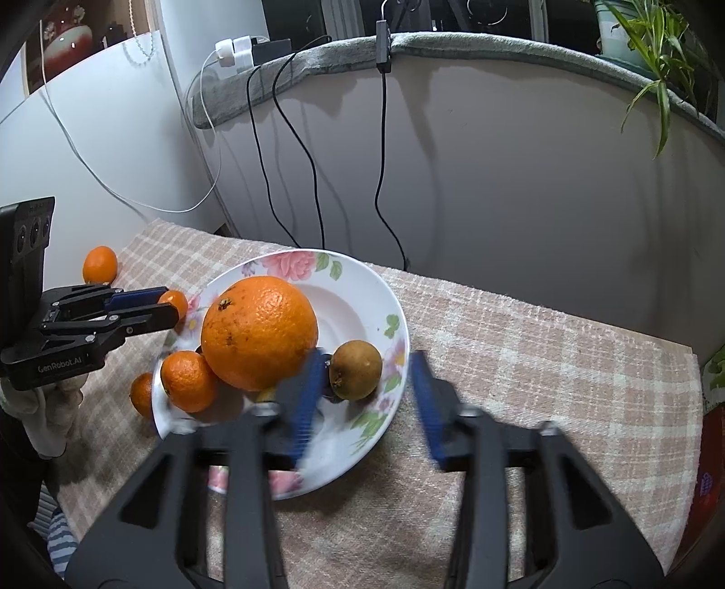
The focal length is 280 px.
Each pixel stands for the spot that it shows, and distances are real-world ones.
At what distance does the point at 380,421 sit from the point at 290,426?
0.058 meters

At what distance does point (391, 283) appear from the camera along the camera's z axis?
0.726 feet

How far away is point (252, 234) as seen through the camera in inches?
24.22

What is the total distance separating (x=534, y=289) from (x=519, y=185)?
17.2 cm

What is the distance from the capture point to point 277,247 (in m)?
0.286

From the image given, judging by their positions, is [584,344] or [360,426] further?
[584,344]

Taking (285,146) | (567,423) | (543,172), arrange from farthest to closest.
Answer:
(285,146)
(543,172)
(567,423)

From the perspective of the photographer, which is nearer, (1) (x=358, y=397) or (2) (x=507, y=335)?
(1) (x=358, y=397)

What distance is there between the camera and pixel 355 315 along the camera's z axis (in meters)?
0.181

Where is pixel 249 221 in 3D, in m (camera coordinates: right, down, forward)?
(-0.259, -0.146, 0.580)

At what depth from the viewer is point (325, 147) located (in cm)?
37.0

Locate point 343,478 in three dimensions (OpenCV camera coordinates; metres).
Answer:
(-0.012, 0.105, 0.126)

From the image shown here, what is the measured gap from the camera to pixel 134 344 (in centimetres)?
21.5

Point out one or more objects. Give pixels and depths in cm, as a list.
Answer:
- brown fruit (356, 370): 12.5 cm

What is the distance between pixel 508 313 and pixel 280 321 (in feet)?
0.508

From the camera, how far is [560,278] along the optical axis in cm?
33.4

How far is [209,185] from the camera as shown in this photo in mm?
536

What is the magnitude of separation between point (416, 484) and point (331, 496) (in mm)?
47
